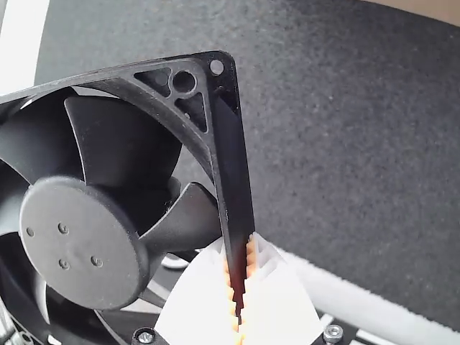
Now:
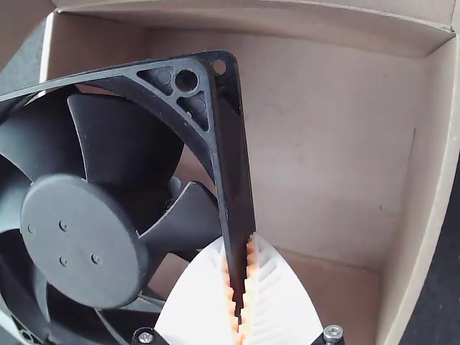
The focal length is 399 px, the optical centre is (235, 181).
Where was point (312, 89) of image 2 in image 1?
out of view
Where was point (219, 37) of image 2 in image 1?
out of view
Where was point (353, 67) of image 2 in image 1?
out of view
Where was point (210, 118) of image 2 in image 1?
moved
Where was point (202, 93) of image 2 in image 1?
moved
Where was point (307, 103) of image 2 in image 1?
out of view
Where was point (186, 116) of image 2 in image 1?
moved
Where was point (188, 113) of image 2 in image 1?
moved
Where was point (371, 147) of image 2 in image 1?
out of view
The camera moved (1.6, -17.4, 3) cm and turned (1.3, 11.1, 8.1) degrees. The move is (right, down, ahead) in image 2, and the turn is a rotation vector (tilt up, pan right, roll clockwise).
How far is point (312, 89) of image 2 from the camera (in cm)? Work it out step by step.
Same point in image 1: out of view, so can't triangulate
Depth ≈ 20.4 cm
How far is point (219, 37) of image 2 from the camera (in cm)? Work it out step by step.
Same point in image 1: out of view, so can't triangulate
Depth ≈ 21.6 cm
